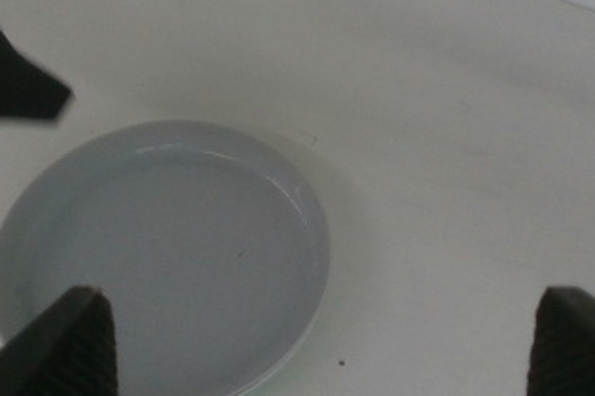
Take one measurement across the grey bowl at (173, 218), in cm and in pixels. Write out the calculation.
Actual span ~ 18.5 cm
Edges: (38, 178), (295, 347)
Apparent span = sqrt((295 - 38)**2 + (347 - 178)**2) = 308 px
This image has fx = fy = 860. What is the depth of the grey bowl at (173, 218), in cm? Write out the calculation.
Depth = focal length * actual span / apparent span = 860 * 18.5 / 308 = 51.7 cm
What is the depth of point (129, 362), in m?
0.462
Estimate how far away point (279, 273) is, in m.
0.495
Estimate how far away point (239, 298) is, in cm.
48.5
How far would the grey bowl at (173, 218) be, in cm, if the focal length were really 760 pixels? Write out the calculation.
Depth = focal length * actual span / apparent span = 760 * 18.5 / 308 = 45.6 cm
